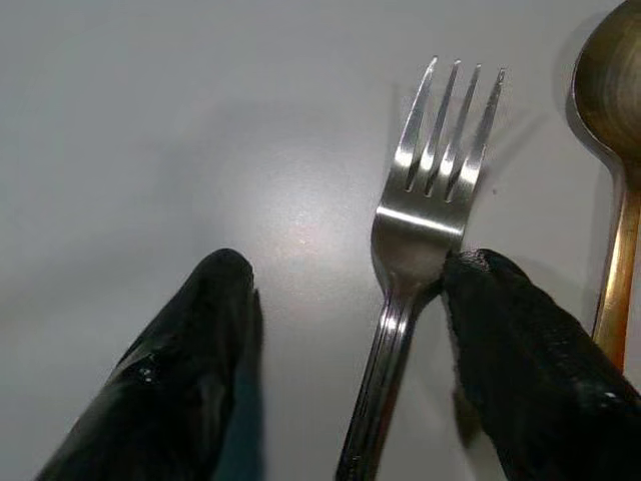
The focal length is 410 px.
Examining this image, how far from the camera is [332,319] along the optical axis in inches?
4.15

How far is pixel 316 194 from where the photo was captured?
0.118m

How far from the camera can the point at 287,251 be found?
113 millimetres

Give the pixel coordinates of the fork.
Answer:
[415,251]

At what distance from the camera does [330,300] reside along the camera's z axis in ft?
0.351

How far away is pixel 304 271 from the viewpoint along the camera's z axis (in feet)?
0.363

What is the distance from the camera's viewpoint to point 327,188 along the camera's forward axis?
11.8 cm
